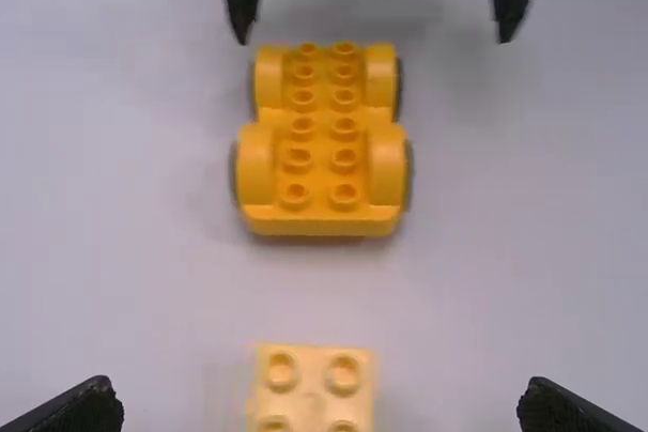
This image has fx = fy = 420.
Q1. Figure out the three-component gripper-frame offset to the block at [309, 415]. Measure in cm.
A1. left 0.2 centimetres, down 0.8 centimetres, forward 0.3 centimetres

